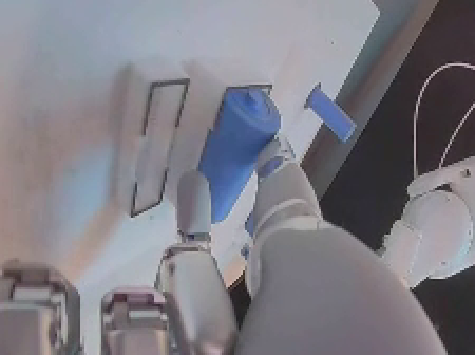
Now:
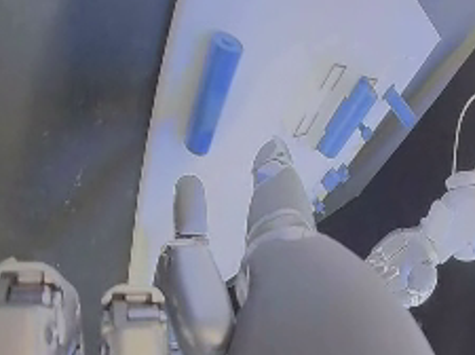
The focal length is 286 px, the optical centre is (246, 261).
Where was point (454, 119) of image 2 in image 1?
[410, 110]
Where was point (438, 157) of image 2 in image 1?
[396, 155]
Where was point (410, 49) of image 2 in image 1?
[336, 36]
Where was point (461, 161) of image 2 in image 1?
[423, 160]
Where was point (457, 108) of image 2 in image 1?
[411, 96]
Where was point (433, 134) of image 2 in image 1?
[388, 130]
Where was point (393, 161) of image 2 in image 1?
[347, 169]
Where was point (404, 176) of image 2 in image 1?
[361, 183]
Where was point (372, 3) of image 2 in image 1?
out of view
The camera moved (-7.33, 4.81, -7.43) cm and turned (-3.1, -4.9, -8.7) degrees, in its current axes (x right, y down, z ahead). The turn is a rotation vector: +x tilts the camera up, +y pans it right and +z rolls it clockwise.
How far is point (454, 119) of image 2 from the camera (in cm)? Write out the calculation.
In image 1: (410, 110)
Lens distortion: too large to triangulate
Estimated depth ~ 59.7 cm
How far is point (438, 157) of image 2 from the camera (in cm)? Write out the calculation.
In image 1: (396, 155)
Lens distortion: too large to triangulate
Estimated depth ~ 64.7 cm
